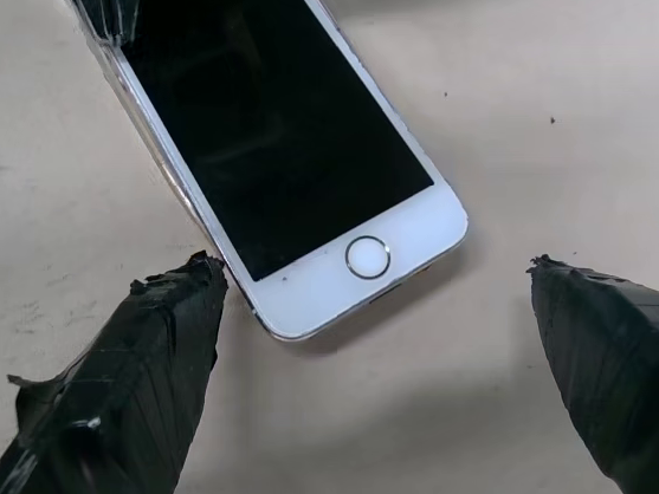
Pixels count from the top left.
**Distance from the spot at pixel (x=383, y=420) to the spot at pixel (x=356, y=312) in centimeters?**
2.7 cm.

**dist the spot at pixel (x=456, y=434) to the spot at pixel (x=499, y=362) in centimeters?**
2.2 cm.

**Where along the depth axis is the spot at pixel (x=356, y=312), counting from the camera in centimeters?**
12.1 cm.

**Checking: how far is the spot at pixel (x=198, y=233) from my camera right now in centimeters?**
11.9 cm.

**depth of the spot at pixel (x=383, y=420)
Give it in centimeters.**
11.4 cm.

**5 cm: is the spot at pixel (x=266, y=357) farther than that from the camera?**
Yes.

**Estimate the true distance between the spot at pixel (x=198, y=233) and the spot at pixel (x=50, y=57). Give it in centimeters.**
6.3 cm.

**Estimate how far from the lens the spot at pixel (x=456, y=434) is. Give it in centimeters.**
11.5 cm.

